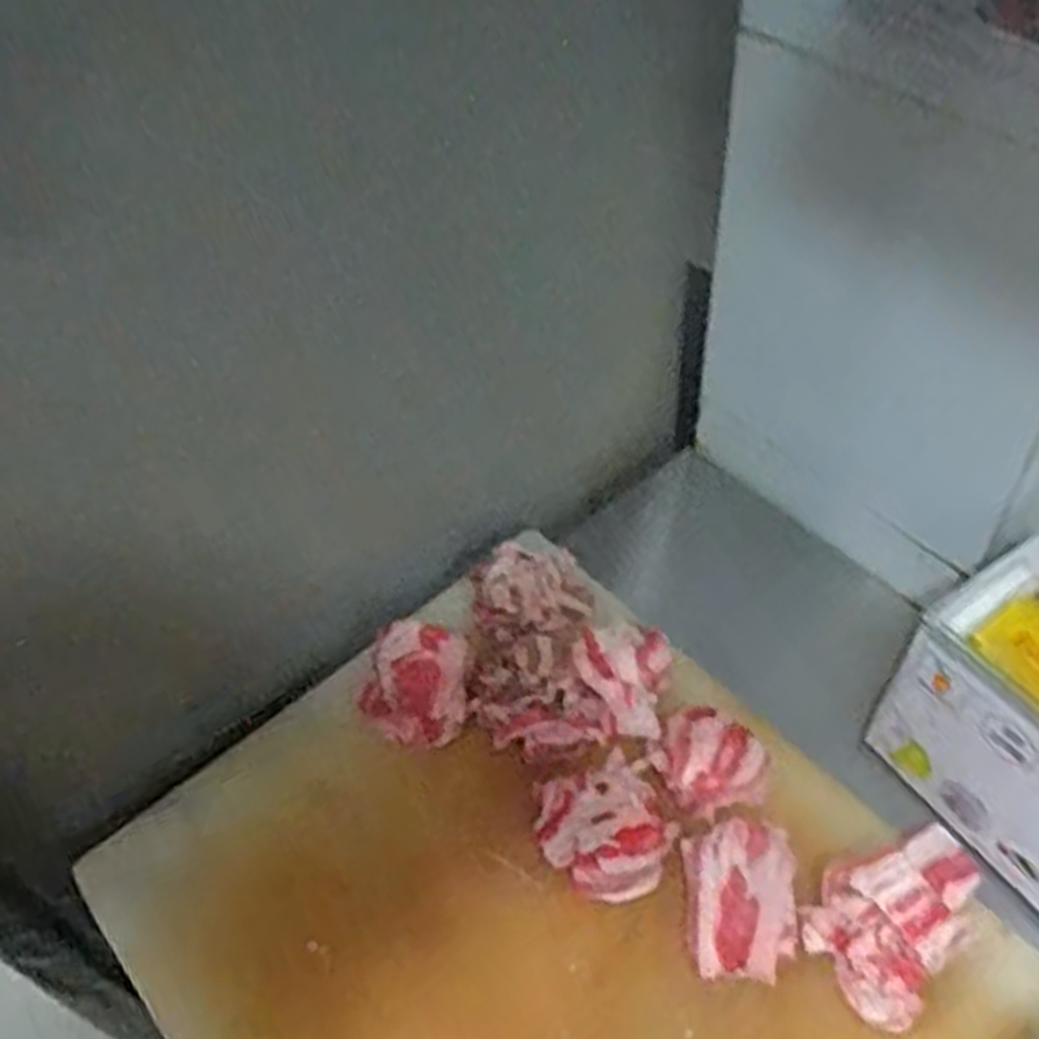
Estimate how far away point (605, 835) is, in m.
0.620
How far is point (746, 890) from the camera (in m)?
0.591
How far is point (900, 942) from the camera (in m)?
0.577
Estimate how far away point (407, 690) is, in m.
0.679
